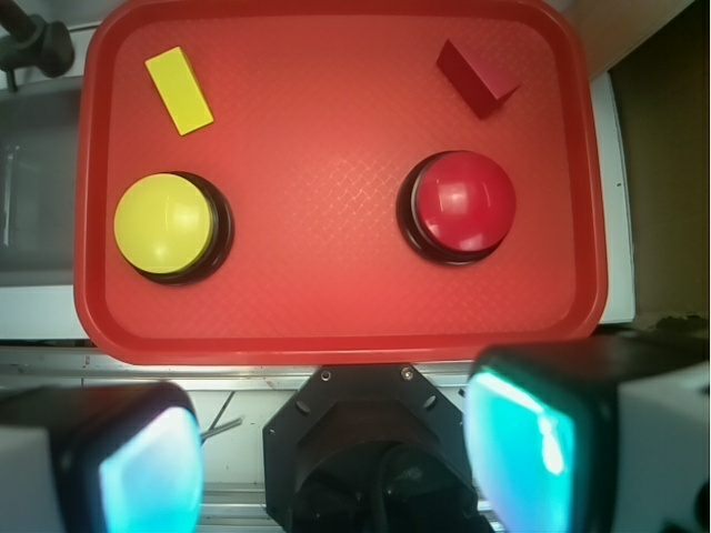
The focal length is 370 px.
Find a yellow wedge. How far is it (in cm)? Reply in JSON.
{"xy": [178, 89], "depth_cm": 28.6}
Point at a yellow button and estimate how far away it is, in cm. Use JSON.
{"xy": [170, 224], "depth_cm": 25.2}
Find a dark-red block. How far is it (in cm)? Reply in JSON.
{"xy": [474, 79], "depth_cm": 27.4}
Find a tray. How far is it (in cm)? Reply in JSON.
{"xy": [333, 311], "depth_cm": 28.3}
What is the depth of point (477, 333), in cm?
28.2
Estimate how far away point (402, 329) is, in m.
0.283
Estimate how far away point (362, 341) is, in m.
0.277
